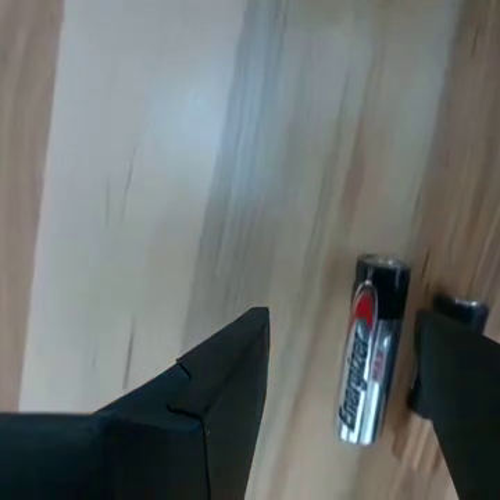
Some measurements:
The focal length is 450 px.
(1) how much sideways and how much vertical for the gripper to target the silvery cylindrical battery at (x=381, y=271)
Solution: 0.009 m to the right, 0.013 m up
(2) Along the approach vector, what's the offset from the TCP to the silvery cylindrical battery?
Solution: 0.009 m
